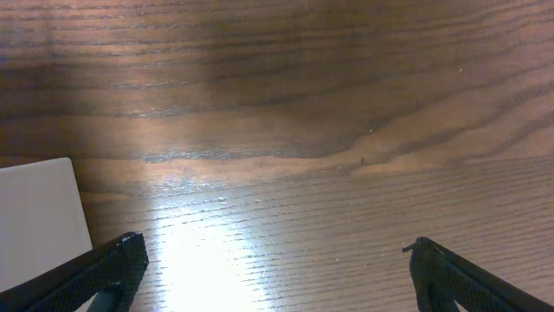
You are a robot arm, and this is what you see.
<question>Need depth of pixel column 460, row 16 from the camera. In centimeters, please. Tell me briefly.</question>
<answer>About 17.6 cm.</answer>
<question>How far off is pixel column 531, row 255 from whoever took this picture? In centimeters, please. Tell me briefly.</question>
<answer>About 19.8 cm.</answer>
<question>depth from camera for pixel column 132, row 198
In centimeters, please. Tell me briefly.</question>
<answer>It's about 16.9 cm away.</answer>
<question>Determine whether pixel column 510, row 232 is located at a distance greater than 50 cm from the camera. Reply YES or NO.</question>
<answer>NO</answer>
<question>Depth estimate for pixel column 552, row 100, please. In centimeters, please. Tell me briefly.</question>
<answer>18.8 cm from the camera.</answer>
